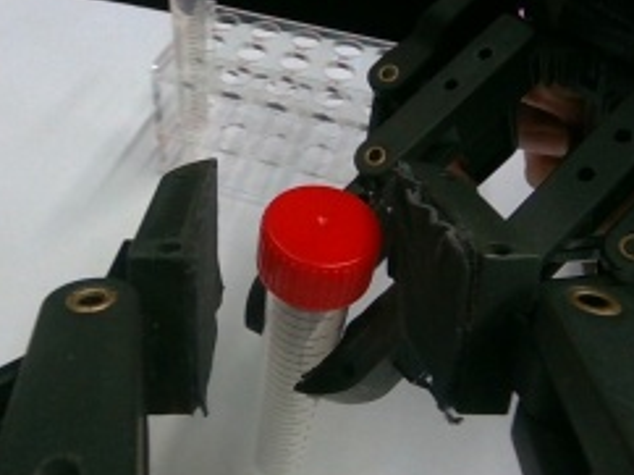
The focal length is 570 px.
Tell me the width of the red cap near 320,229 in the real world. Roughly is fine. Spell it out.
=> two centimetres
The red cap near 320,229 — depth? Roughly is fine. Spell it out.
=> ten centimetres
